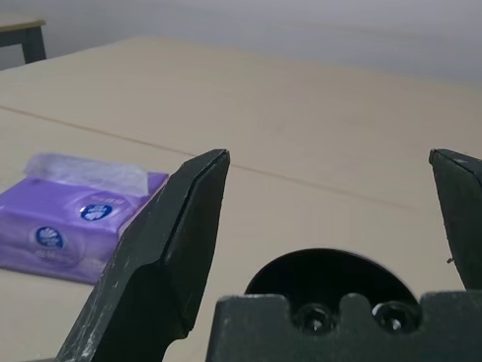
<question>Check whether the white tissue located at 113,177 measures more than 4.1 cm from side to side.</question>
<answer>nope</answer>
